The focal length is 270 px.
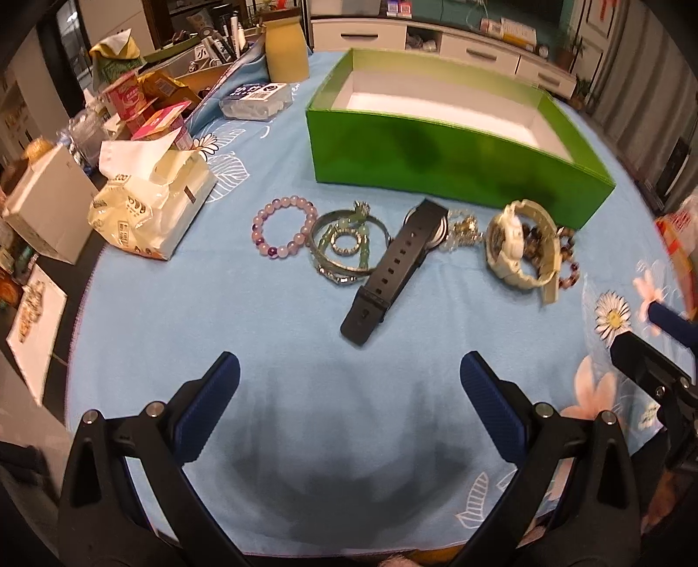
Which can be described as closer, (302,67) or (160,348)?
(160,348)

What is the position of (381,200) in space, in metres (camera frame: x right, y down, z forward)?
(0.027, -0.062, 0.214)

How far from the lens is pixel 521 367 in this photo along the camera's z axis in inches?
5.80

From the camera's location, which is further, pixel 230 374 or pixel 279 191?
pixel 279 191

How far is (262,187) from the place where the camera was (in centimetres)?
22.4

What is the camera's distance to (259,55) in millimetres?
297

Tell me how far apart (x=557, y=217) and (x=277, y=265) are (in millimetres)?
257

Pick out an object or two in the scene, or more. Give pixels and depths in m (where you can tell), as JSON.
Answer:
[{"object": "long perforated strap", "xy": [388, 271], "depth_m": 0.157}, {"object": "small glittery chain", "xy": [465, 231]}, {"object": "blue flower-printed tablecloth", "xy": [166, 332], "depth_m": 0.161}, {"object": "lilac beaded bracelet", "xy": [285, 227]}, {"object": "torn pale tissue pack", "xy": [148, 210], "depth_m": 0.160}]

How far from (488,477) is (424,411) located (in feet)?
0.22

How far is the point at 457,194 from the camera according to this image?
0.21 meters

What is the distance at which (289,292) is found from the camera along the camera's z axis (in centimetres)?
17.7

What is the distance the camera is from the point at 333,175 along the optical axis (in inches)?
8.48

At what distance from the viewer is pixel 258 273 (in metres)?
0.18

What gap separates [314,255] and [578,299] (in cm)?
22.7

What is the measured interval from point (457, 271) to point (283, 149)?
20.6 cm

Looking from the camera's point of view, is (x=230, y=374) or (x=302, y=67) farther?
(x=302, y=67)

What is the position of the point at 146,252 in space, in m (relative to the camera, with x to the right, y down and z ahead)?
(-0.173, -0.021, 0.181)

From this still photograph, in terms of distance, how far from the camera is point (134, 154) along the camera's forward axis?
16.9 cm
